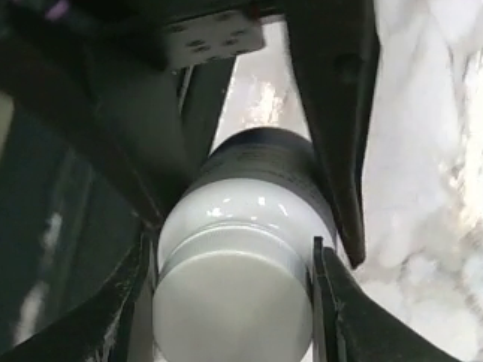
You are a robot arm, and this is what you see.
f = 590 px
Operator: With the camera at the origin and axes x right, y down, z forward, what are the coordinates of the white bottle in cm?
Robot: (-0.6, 1.4, 13.3)
